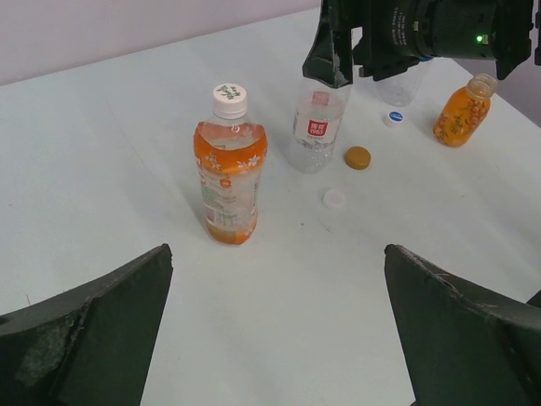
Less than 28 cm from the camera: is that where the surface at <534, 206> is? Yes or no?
no
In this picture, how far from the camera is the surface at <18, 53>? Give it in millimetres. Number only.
581
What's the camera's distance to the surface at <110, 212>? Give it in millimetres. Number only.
486
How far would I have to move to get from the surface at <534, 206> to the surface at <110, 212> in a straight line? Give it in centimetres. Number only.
63.8
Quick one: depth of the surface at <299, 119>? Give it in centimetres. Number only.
48.7
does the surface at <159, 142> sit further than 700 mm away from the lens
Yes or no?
no
